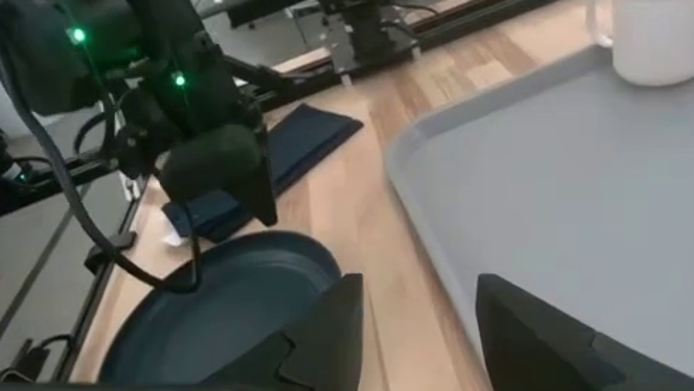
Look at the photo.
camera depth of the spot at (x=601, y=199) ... 34.4 centimetres
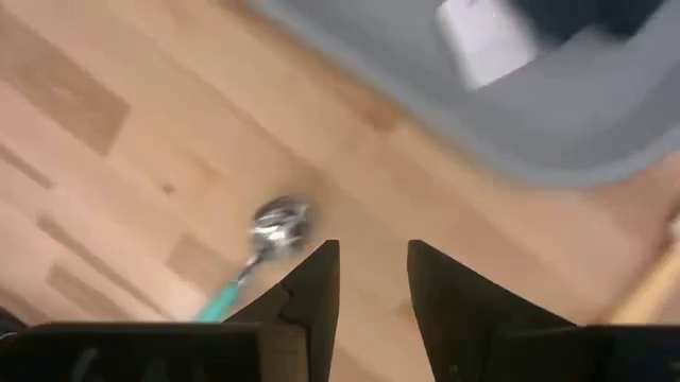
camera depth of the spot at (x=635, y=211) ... 19.8 centimetres
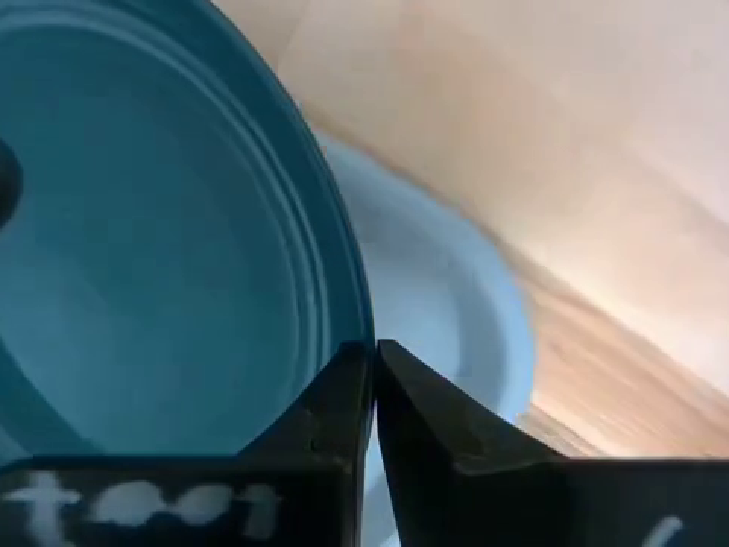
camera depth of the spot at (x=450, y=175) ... 16.4 centimetres
